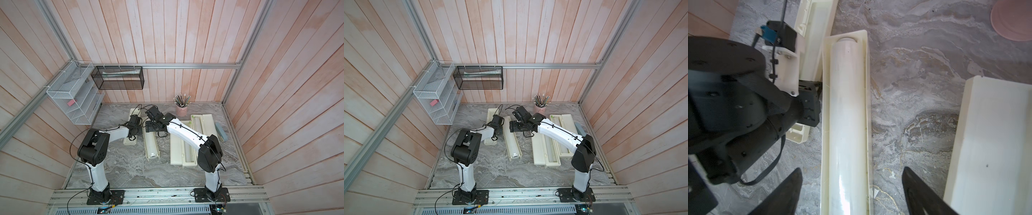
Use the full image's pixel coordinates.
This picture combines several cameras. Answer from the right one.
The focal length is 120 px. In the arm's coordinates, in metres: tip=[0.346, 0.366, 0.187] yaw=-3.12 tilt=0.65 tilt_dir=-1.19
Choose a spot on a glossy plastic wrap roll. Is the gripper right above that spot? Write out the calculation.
Glossy plastic wrap roll: at (848, 112)
Spot straight below the gripper: (874, 142)
Gap right in the image ≈ -0.034 m
Gap up in the image ≈ 0.055 m
Image right, in the arm's axes = (cos(yaw), sin(yaw)) = (cos(-3.12), sin(-3.12)) = (-1.000, -0.022)
Image up, in the arm's axes = (-sin(yaw), cos(yaw)) = (0.022, -1.000)
Move = gap right × image right + gap up × image up = -0.034 × (-1.000, -0.022) + 0.055 × (0.022, -1.000) = (0.035, -0.054) m
New position = tip + move = (0.346, 0.366) + (0.035, -0.054) = (0.381, 0.312) m
Distance to move = √(0.035² + (-0.054)²) = 0.064 m
Lined up (within 0.02 m)? 0.064 ≥ 0.02, so no
